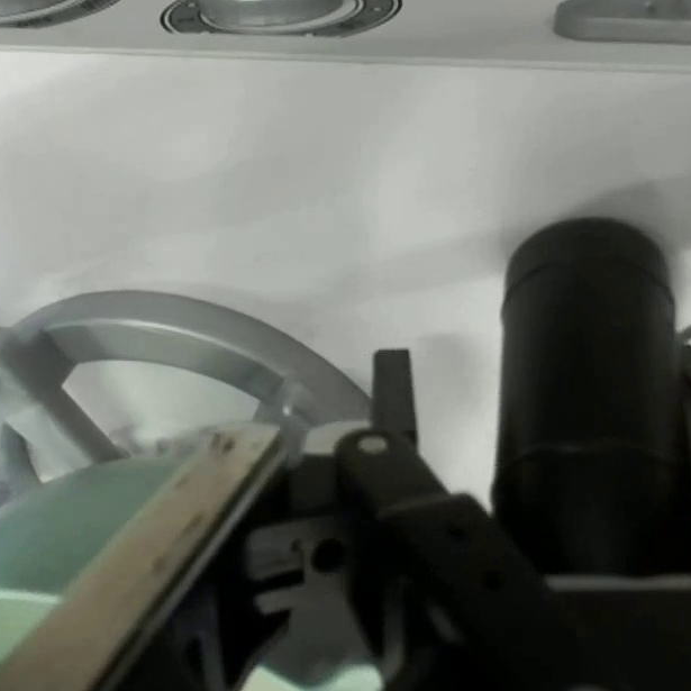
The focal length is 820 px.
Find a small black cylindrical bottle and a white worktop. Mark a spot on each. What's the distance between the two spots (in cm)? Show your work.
Small black cylindrical bottle: pixel (588, 358), depth ≈ 14.2 cm
White worktop: pixel (454, 414), depth ≈ 20.4 cm
Gap across the image ≈ 2.5 cm
Depth gap = 20.4 - 14.2 = 6.2 cm
Straight-line distance = sqrt(gap across the image^2 + depth gap^2) = sqrt(2.5^2 + 6.2^2) = 6.7 cm
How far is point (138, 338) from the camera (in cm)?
19.9
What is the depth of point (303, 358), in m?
0.200
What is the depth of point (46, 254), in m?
0.201
